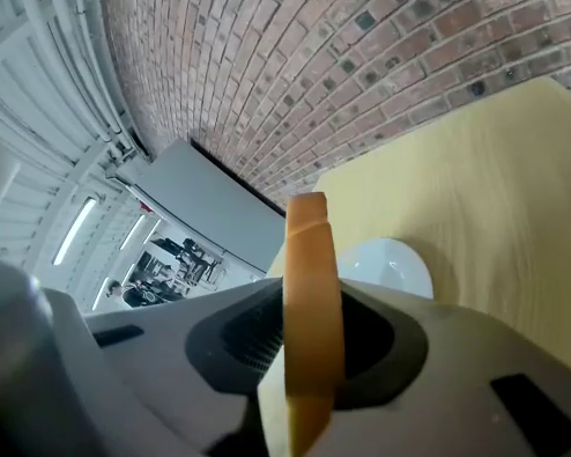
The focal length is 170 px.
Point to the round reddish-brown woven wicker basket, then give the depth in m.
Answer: I can't tell, because I don't see any round reddish-brown woven wicker basket.
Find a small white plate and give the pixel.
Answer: column 390, row 265
